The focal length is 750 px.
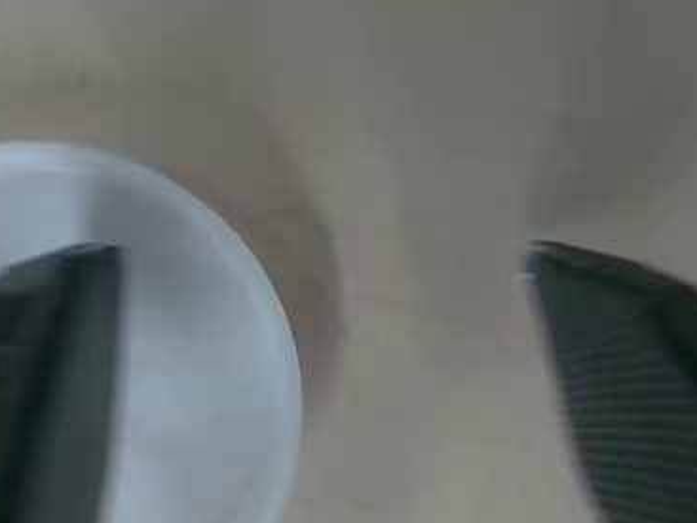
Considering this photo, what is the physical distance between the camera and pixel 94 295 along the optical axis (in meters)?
0.083

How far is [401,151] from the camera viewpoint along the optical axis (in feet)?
0.337

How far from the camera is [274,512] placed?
0.352 ft

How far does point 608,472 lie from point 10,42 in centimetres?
9.1

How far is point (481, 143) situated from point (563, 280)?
21mm

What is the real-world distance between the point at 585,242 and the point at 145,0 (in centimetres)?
6.9

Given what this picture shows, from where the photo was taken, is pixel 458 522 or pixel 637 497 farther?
pixel 458 522

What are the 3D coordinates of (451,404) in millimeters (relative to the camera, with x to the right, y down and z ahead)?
(14, 20, 110)

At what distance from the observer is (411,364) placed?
0.356ft

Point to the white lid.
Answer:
(198, 387)

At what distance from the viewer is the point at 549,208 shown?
0.107 m

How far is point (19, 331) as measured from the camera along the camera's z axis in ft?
0.222

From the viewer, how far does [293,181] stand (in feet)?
0.330

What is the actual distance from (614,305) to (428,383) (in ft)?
0.107

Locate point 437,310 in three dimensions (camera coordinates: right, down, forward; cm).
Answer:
(1.2, 0.7, 10.8)

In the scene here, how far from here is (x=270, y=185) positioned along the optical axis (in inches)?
3.94
